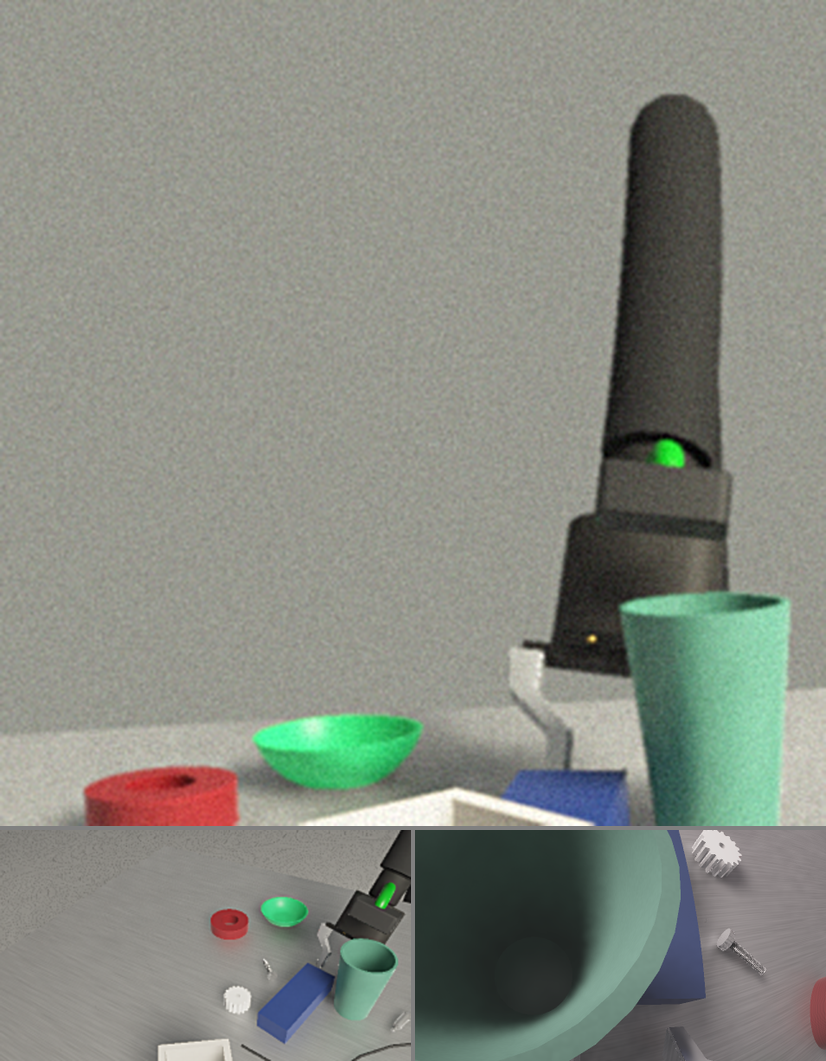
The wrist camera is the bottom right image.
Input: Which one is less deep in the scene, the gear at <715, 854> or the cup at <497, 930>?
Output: the cup
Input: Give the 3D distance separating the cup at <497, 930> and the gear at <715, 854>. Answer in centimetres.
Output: Approximately 14.9 cm.
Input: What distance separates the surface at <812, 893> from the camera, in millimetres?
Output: The depth is 209 mm.
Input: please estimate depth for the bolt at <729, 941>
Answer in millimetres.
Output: Around 137 mm.
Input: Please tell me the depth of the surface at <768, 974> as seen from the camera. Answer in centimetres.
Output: About 15.3 cm.
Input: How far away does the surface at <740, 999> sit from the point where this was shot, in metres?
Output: I'd say 0.141 m.
